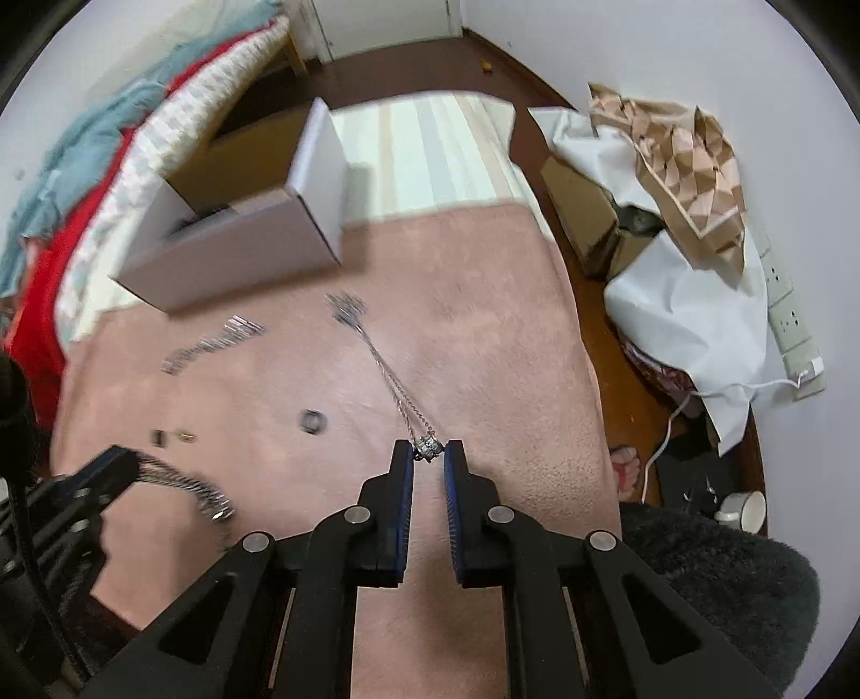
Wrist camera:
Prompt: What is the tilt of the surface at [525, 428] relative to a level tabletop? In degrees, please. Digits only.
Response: 0

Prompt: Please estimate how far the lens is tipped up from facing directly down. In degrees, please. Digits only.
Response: 22

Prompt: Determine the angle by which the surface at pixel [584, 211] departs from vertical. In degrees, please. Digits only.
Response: 19

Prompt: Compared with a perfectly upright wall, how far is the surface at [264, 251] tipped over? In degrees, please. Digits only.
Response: 1

